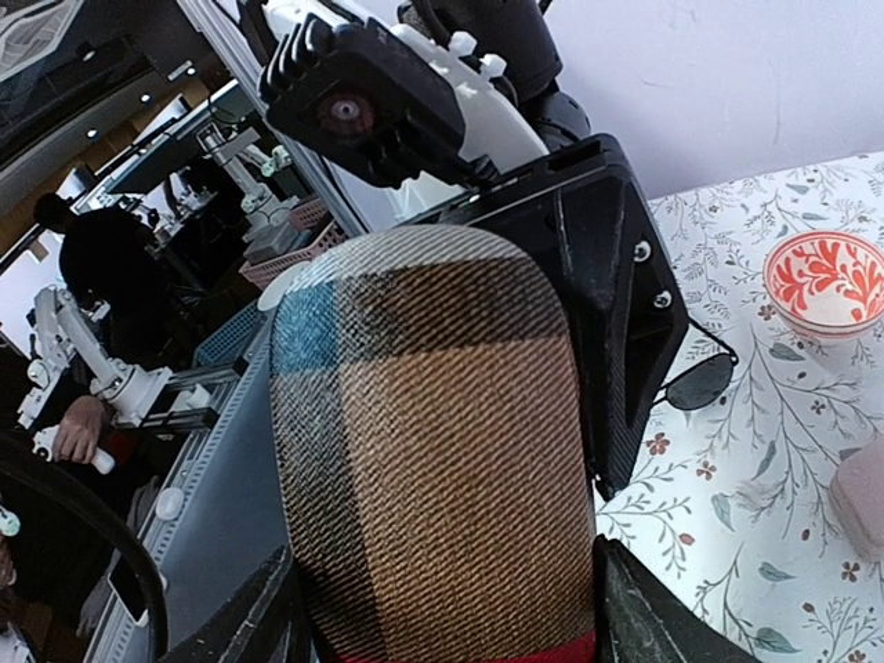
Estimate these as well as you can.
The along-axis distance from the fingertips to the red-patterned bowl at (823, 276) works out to 242 mm.
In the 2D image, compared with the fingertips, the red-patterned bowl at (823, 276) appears higher.
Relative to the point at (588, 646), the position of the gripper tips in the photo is higher.
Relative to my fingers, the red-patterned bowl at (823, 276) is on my right.
